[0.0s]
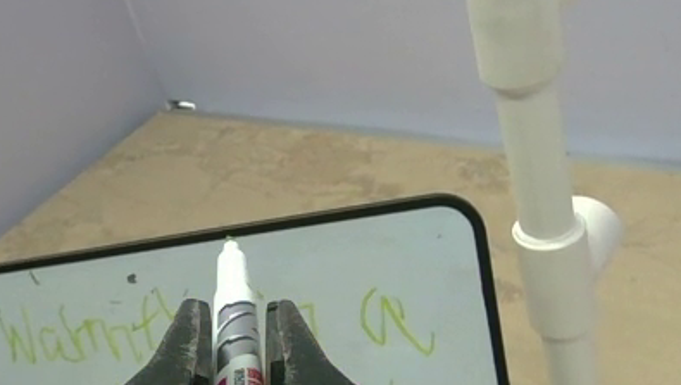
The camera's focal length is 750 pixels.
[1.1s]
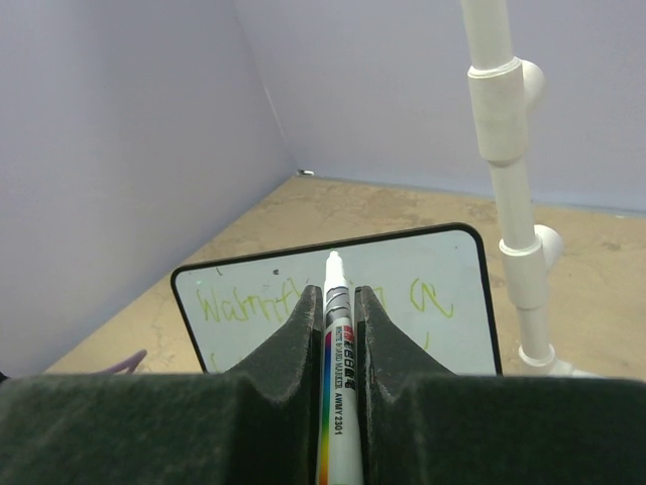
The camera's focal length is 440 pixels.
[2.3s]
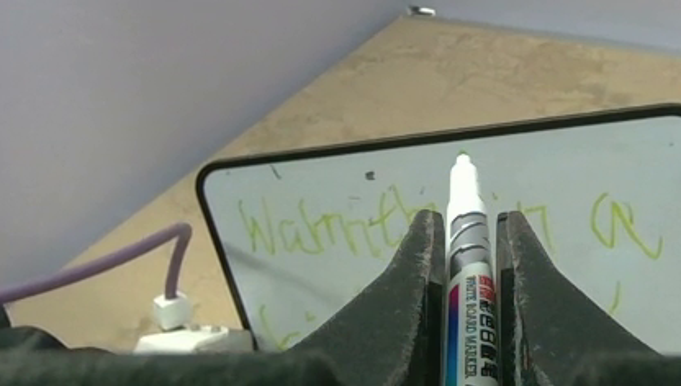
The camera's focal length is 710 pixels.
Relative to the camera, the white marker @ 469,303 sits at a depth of 11.3 centimeters.
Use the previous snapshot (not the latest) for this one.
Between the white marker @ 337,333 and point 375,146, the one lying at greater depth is point 375,146.
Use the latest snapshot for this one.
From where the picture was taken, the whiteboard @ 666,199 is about 32.8 centimeters away.
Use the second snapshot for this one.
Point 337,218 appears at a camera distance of 83.8 centimeters.
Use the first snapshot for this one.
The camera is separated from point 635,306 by 56.7 centimeters.
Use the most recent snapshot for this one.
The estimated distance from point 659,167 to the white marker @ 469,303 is 25.1 centimeters.
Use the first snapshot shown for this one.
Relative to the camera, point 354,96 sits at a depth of 88.2 centimeters.
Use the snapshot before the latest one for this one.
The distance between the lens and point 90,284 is 79.8 centimeters.
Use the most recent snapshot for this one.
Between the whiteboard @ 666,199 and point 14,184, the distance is 69.3 centimeters.
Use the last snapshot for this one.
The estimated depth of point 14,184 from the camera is 81.6 centimeters.
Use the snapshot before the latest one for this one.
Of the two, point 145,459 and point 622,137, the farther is point 622,137.
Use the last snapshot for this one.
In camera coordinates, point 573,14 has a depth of 82.4 centimeters.
